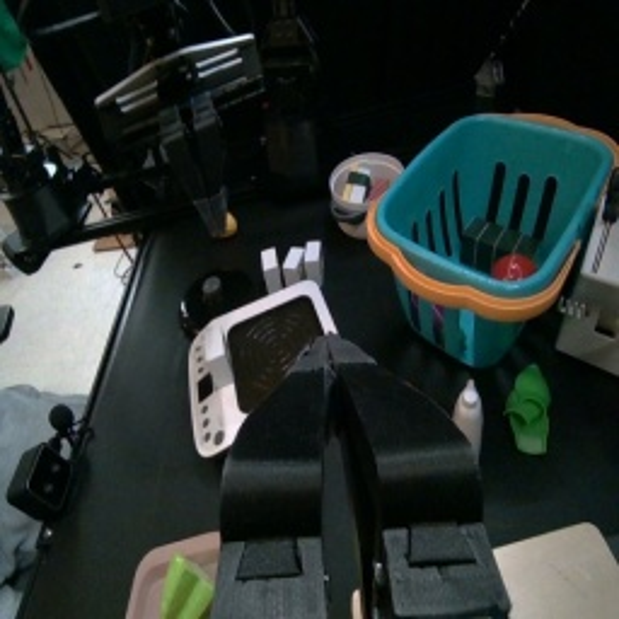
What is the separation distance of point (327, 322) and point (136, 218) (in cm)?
47.8

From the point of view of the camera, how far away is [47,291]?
2.440m

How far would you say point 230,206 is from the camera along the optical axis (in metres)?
0.718

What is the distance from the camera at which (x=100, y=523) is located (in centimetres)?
38.9

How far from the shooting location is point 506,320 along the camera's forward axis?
30.7 cm

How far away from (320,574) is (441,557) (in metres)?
0.023

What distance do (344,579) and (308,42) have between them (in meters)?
0.562

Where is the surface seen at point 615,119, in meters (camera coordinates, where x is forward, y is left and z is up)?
(0.570, -0.462, 0.225)

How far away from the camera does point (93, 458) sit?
439 mm

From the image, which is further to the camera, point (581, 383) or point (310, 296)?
point (310, 296)

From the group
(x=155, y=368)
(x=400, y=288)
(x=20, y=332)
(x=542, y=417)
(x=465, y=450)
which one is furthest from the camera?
(x=20, y=332)

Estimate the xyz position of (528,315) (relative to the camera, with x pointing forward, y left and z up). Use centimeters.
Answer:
(30.4, -17.6, 0.2)

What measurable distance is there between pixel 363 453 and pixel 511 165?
0.479 meters

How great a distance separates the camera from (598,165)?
40.2 cm

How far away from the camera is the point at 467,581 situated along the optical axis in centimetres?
6.7

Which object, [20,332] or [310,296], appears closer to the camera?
[310,296]

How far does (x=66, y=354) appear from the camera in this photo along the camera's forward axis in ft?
6.584

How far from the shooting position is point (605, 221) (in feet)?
1.109

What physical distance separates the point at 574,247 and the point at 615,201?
4.5 centimetres

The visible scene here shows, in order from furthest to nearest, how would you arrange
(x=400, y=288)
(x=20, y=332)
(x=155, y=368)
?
1. (x=20, y=332)
2. (x=155, y=368)
3. (x=400, y=288)

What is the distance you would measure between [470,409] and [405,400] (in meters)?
0.257

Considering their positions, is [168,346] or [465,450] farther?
[168,346]

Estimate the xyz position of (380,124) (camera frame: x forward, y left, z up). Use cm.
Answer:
(79.9, -15.1, 30.6)
